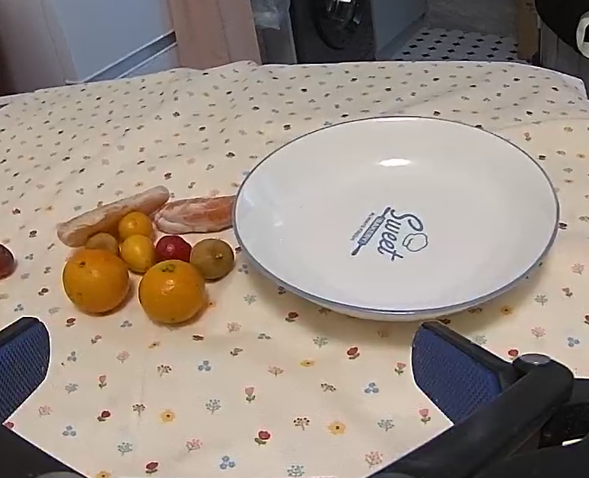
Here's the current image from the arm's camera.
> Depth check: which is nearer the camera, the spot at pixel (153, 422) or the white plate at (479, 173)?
spot at pixel (153, 422)
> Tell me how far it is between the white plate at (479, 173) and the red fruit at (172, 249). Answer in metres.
0.22
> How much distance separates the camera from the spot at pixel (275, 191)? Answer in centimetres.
39
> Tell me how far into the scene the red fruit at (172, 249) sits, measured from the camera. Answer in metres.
0.37
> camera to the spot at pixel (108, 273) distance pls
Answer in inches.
13
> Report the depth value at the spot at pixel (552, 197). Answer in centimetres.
33
